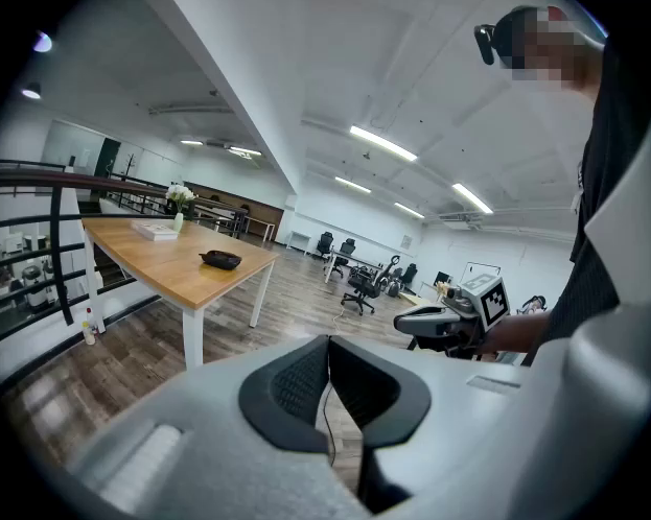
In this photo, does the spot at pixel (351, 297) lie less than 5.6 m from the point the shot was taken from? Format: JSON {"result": true}
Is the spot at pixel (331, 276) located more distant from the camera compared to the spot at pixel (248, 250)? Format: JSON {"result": true}
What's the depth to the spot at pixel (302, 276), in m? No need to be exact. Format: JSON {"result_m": 3.5}
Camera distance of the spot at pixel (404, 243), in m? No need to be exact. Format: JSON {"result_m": 5.8}
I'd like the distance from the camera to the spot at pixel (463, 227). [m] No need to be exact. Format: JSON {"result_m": 4.0}
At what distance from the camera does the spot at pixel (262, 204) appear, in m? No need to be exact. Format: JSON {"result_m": 5.4}
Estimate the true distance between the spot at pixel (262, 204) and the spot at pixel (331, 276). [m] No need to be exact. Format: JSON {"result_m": 3.7}
